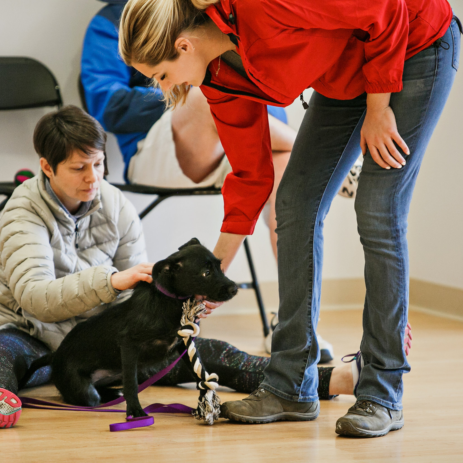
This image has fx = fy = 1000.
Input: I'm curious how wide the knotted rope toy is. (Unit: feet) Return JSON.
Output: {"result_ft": 0.2}
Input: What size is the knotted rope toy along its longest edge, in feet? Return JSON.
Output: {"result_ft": 1.1}
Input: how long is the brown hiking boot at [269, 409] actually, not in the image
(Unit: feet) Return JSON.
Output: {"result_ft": 0.9}
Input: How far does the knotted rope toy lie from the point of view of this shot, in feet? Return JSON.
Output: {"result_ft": 8.7}
